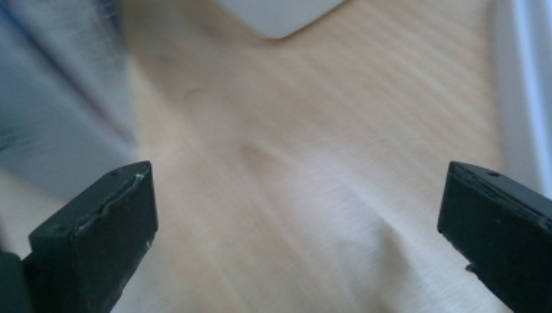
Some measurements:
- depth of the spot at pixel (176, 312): 11.3 centimeters
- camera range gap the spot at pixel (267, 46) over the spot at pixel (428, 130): 2.4 centimeters
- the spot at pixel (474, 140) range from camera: 14.0 centimeters
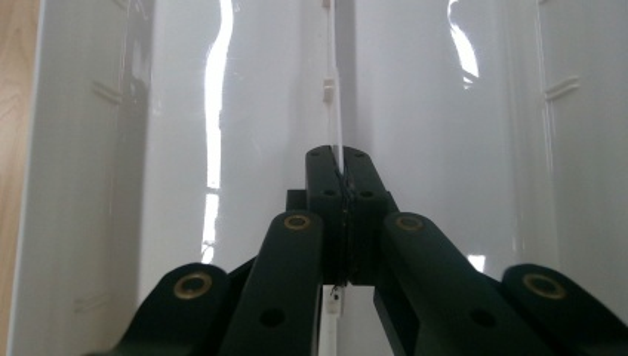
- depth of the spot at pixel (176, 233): 19.0 centimeters
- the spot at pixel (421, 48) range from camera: 19.0 centimeters
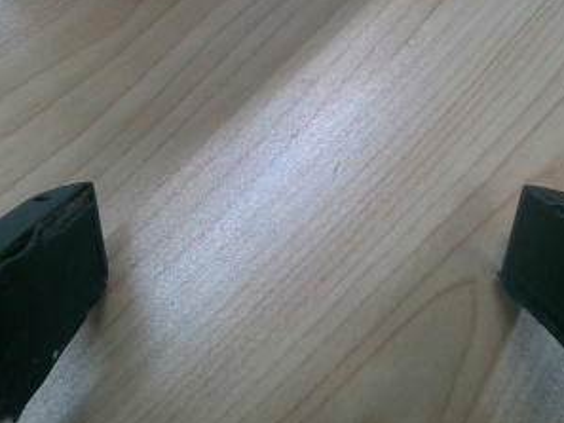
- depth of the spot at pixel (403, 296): 10.1 centimeters
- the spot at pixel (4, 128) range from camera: 11.4 centimeters
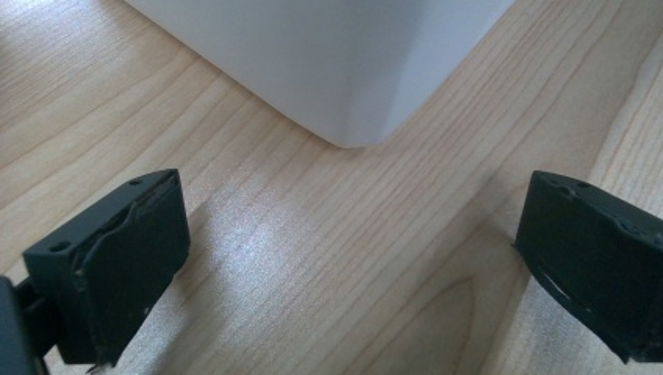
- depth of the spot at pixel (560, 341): 9.3 centimeters
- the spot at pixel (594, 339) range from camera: 9.3 centimeters
